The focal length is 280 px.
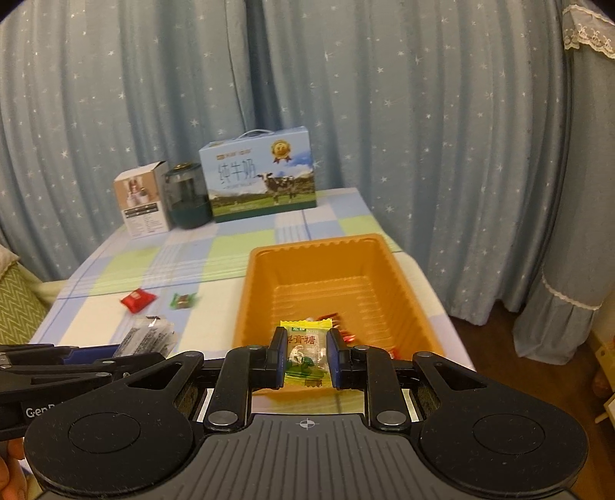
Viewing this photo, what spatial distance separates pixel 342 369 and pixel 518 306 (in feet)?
5.229

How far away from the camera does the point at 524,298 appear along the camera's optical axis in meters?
1.193

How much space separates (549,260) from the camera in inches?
36.71

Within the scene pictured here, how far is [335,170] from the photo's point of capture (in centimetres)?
89.9

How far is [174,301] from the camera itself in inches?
18.19

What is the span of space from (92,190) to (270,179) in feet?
2.494

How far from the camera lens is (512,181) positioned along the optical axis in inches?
34.03

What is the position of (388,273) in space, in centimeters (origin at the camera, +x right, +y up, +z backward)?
(11.6, -1.0, -39.6)

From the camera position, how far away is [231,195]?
2.329 feet

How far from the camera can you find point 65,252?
99.3cm

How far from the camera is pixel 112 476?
0.106 ft

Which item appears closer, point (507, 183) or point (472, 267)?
point (507, 183)

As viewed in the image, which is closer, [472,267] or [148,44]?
[148,44]

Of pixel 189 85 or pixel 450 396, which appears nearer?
pixel 450 396

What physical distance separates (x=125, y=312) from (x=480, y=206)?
1.216 meters

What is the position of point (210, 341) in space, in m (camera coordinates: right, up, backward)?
(-0.140, -0.109, -0.394)

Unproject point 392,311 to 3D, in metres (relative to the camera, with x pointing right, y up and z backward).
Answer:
(0.115, -0.060, -0.371)

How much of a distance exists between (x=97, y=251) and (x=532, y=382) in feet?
5.806

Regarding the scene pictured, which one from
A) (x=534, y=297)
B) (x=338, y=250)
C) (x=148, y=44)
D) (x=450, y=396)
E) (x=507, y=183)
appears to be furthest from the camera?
(x=534, y=297)

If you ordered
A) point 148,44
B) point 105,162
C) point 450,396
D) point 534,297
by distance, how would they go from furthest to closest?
point 534,297, point 105,162, point 148,44, point 450,396

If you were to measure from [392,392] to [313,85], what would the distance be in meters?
0.899

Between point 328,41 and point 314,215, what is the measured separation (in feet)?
1.817

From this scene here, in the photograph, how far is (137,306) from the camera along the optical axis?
454 mm
